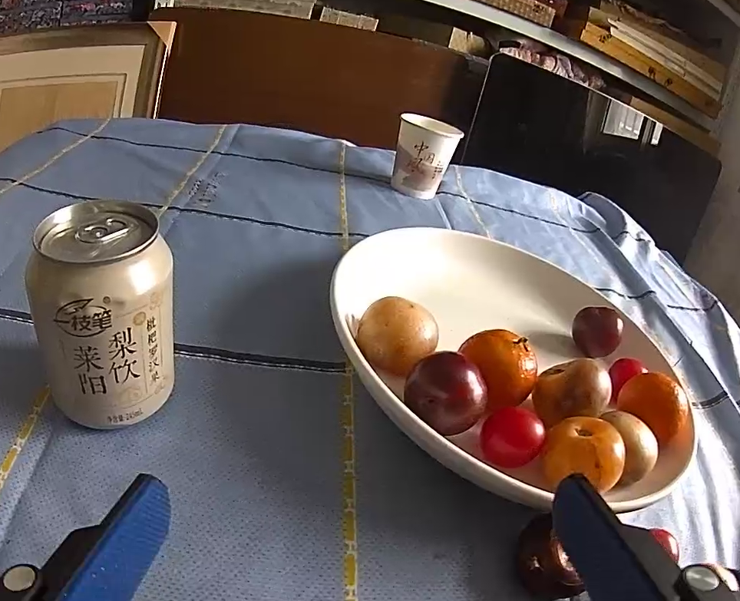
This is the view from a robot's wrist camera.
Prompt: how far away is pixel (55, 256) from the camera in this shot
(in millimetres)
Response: roughly 145mm

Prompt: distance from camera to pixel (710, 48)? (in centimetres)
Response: roughly 127.3cm

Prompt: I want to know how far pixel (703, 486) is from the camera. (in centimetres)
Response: roughly 25.5cm

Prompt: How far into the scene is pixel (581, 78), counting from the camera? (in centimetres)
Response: roughly 134.3cm

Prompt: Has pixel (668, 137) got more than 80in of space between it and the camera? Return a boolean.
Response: false

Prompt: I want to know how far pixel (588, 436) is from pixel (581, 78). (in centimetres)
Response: roughly 152.6cm

